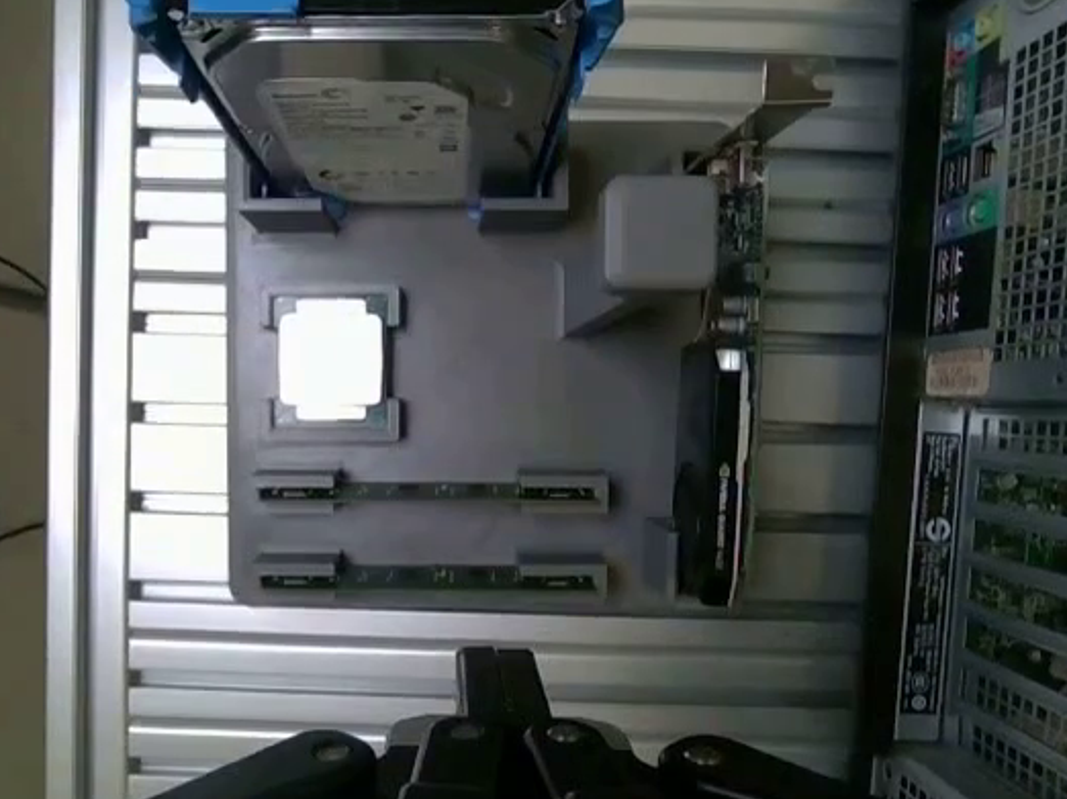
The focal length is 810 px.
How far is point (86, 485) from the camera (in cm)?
36.0
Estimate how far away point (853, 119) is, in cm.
34.4
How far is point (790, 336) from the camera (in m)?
0.350
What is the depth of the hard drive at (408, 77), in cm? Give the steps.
Actual size ≈ 10.9 cm
Opposite edges: (183, 80), (582, 76)
Apparent size = √((582 − 183)² + (80 − 76)²) = 399 px
Depth = focal length × actual size / apparent size = 810 × 10.9 / 399 = 22.1 cm
